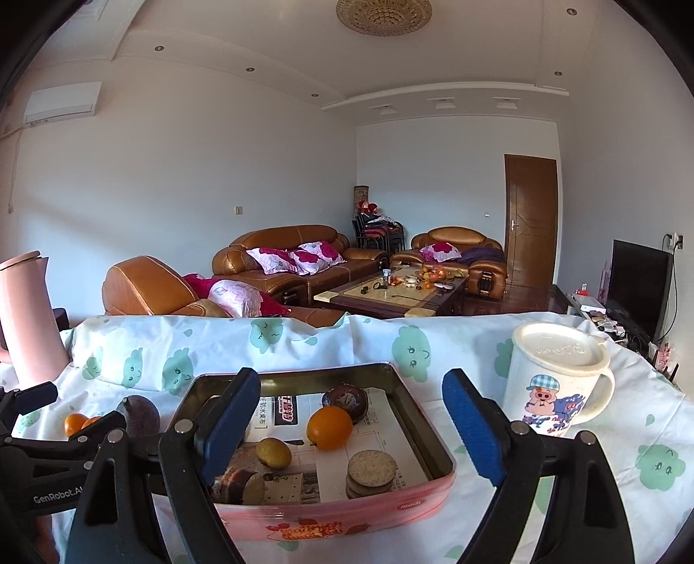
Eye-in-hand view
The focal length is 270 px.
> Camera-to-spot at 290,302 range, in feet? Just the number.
7.2
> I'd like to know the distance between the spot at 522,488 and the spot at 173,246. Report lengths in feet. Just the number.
8.9
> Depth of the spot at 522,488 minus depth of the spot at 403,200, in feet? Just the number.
-13.6
